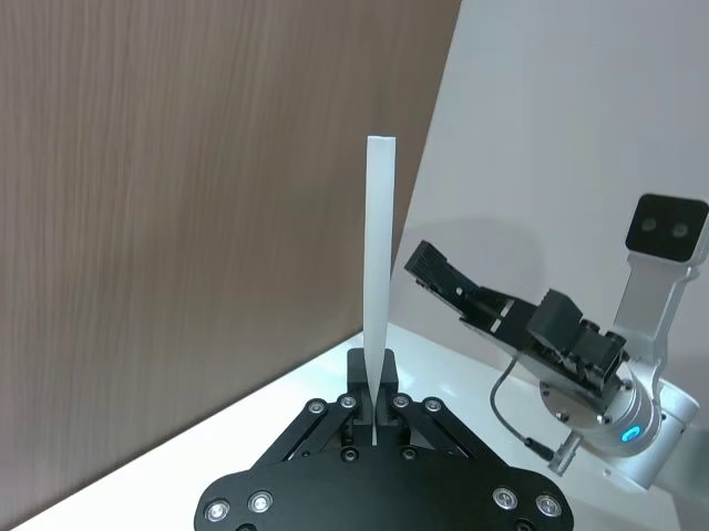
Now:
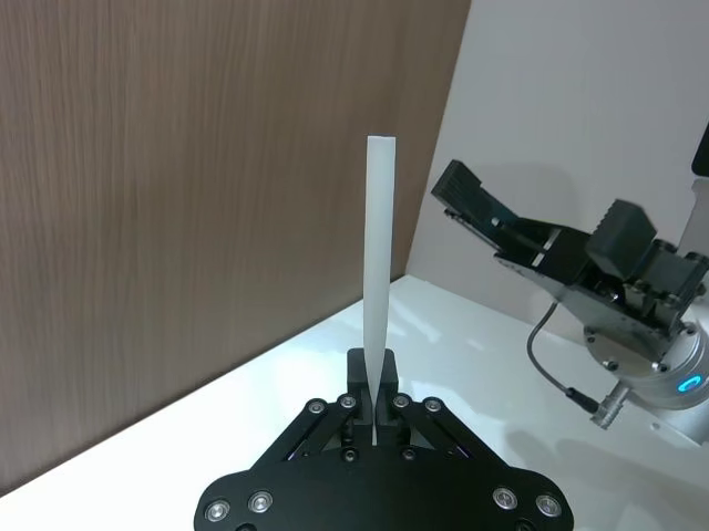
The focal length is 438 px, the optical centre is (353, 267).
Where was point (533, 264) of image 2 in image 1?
[491, 330]
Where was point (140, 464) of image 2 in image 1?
[117, 513]
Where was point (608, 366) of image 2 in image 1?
[561, 418]
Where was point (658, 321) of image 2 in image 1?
[591, 384]
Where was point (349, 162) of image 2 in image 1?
[329, 216]
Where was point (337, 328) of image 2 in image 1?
[313, 373]
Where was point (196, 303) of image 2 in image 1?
[180, 351]
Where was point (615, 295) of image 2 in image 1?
[558, 360]
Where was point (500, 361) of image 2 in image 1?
[468, 406]
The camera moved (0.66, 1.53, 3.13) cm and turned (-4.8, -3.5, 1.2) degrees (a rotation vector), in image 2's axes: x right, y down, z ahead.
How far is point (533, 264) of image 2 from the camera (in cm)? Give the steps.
Same point in image 1: (491, 330)
Lens distortion: small
Corrected for the turn = (491, 330) rotated by (4.8, 3.5, -1.2) degrees = (521, 291)
Disparity in y = 291 − 264 = 27 px
Pixels from centre = 291 − 267 = 24 px
Depth = (focal length × move down − pixels from centre × move ahead) ÷ disparity = (438 × 1.53 − 24 × 3.13) ÷ 27 = (670.14 − 75.12) ÷ 27 = 595.02 ÷ 27 = 22.0 cm
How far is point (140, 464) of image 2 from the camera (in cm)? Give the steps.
Same point in image 1: (117, 513)
Lens distortion: small
Corrected for the turn = (117, 513) rotated by (4.8, 3.5, -1.2) degrees = (164, 465)
Disparity in x = 164 − 140 = 24 px
Pixels from centre = 164 − 353 = -189 px
Depth = (focal length × move right − pixels from centre × move ahead) ÷ disparity = (438 × 0.66 − (-189) × 3.13) ÷ 24 = (289.08 − (-591.57)) ÷ 24 = 880.65 ÷ 24 = 36.7 cm
